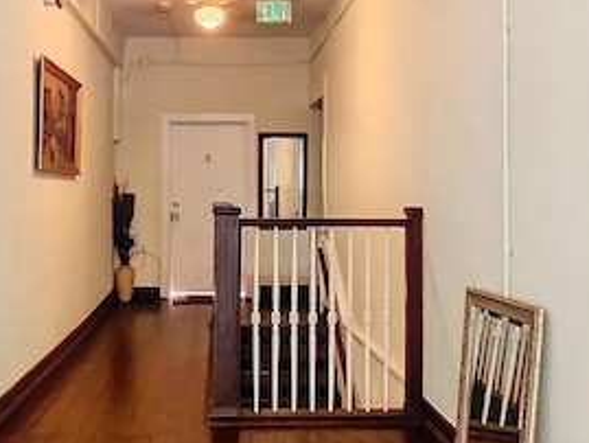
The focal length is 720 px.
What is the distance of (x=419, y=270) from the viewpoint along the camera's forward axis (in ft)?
11.7

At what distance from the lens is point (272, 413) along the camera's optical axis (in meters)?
3.49

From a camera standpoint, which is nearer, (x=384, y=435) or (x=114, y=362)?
(x=384, y=435)

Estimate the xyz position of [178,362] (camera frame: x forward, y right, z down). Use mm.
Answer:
(4668, -766, 916)

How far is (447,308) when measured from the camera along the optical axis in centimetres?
320

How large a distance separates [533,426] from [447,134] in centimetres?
134

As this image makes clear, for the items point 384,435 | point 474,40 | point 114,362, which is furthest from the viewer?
point 114,362

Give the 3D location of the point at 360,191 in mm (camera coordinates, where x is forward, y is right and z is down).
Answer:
(5149, 448, -212)

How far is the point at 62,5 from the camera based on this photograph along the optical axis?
4.24m

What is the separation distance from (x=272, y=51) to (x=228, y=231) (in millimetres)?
4535

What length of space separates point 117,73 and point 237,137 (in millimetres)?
1438

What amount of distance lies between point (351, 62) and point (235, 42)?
2526 mm

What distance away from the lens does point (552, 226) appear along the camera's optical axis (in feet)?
7.26

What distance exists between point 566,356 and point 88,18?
4284 millimetres

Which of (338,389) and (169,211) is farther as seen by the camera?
(169,211)

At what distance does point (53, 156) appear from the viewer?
424 cm

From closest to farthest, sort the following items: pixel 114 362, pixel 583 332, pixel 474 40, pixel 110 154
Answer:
pixel 583 332 → pixel 474 40 → pixel 114 362 → pixel 110 154

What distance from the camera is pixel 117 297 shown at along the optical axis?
717 centimetres

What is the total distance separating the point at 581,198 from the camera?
2.04m

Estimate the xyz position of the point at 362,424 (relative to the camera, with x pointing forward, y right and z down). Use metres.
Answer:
(3.47, 0.31, 0.95)

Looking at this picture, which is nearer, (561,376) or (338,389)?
(561,376)

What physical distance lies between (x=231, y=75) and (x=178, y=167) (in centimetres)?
113

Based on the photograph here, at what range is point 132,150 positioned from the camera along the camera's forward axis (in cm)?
750
